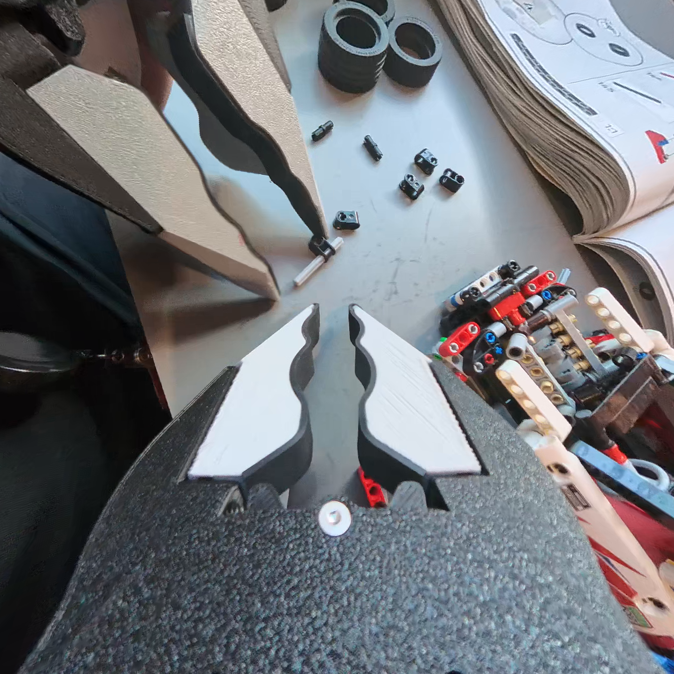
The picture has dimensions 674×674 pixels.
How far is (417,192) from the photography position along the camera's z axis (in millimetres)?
180

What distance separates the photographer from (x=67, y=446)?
12.7 cm

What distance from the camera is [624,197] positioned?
17.5 cm

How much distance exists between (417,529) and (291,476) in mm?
34

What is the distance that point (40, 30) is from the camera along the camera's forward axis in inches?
2.86

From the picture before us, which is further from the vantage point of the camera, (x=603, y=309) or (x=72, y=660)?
(x=603, y=309)

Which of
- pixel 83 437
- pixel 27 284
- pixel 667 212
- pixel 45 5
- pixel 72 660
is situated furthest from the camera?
pixel 667 212

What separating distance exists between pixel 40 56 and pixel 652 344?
25.3cm

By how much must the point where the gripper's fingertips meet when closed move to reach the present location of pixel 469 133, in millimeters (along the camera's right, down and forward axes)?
(98, -135, 55)

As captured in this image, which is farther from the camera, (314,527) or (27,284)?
(27,284)

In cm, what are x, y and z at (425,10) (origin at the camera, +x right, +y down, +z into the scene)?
(7.0, -25.6, 22.2)

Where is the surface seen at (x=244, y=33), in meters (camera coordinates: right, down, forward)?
(-0.032, -0.106, 0.099)

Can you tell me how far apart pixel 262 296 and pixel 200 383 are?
0.054 metres

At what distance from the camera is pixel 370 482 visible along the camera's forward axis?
139 millimetres

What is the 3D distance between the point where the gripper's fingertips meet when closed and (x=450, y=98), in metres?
0.193

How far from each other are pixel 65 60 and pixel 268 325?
0.354 feet

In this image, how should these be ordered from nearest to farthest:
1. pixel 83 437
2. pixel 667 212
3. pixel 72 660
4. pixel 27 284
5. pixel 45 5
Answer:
1. pixel 72 660
2. pixel 45 5
3. pixel 83 437
4. pixel 27 284
5. pixel 667 212

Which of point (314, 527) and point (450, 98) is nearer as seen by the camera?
point (314, 527)

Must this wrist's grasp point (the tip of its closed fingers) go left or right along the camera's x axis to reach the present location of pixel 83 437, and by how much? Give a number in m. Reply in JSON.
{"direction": "left", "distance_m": 0.119}

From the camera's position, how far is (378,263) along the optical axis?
172 mm

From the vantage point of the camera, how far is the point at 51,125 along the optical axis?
0.239 feet

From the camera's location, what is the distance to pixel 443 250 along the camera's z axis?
0.183 metres

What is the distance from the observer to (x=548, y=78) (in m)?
0.196

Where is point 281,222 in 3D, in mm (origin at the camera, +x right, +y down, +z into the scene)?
(-32, -66, 163)

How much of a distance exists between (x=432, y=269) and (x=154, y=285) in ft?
0.518

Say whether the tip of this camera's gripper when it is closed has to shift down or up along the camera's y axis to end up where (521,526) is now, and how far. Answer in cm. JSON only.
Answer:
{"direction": "down", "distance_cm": 5.0}

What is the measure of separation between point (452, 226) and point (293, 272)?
0.366ft
